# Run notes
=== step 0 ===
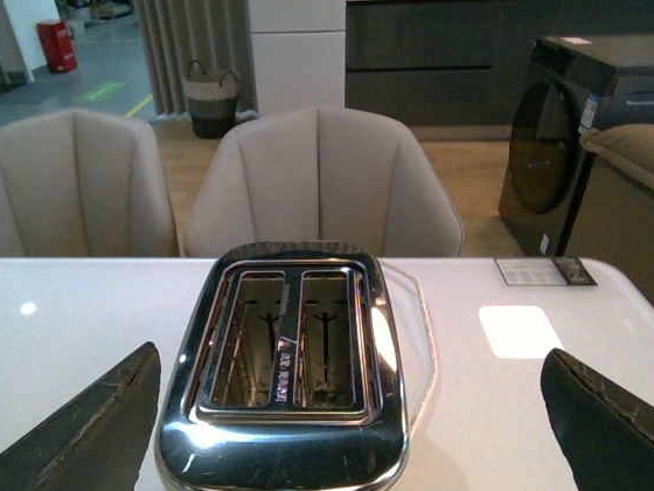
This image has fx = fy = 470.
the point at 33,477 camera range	6.1 cm.
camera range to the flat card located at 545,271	73.0 cm.
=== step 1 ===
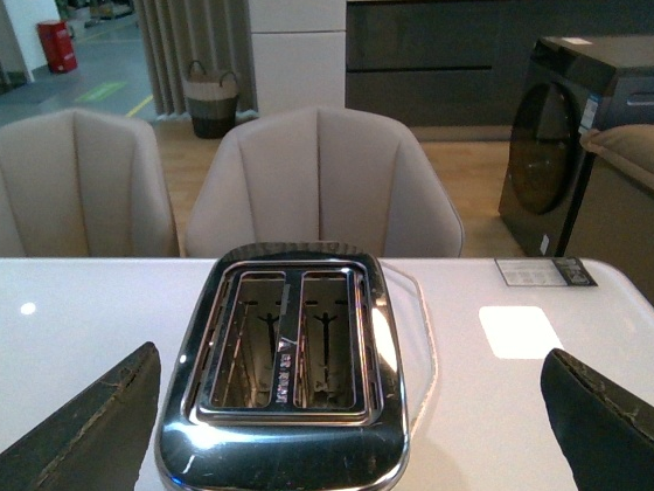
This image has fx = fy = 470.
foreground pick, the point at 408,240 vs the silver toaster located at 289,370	The silver toaster located at 289,370.
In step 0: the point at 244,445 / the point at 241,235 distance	63.7 cm.
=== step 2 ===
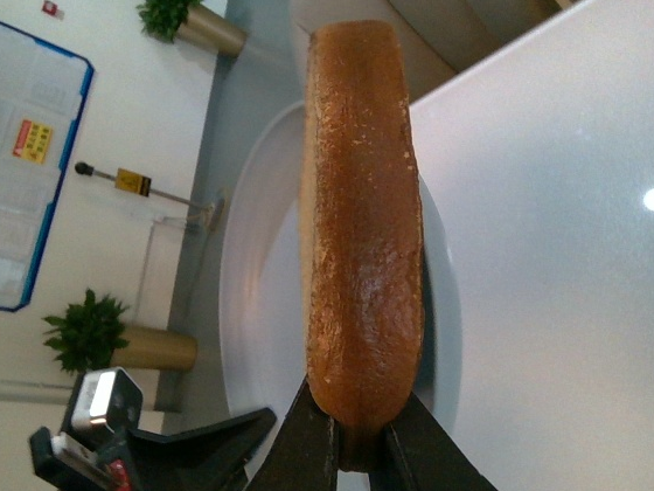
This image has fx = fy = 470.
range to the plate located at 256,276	30.2 cm.
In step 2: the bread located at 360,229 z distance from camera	8.1 cm.
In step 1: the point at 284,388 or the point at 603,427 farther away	The point at 284,388.
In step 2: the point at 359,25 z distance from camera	10.5 cm.
